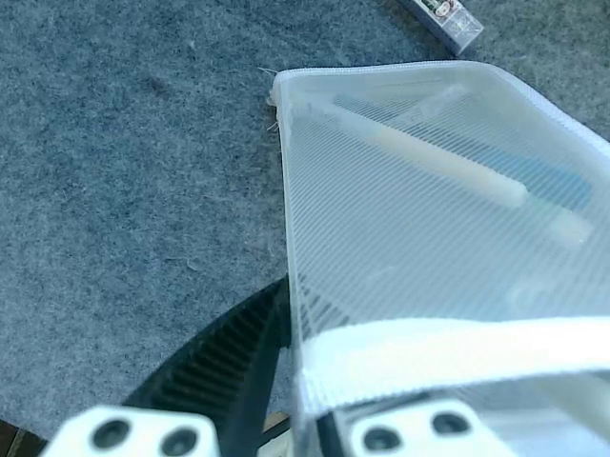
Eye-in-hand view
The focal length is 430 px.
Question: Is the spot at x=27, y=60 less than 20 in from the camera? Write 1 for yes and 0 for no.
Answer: 1

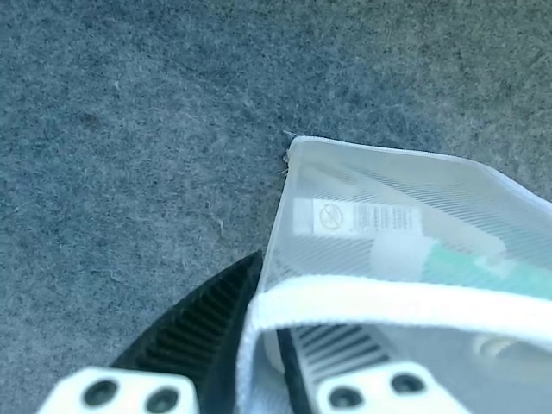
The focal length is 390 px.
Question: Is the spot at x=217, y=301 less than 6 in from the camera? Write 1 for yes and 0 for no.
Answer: 1

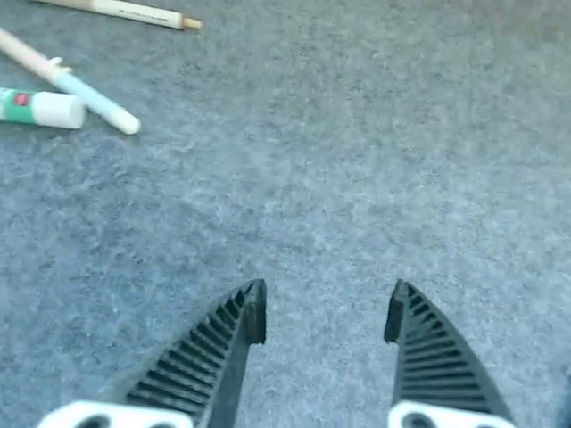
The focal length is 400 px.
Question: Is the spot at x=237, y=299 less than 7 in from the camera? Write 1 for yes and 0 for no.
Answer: 1

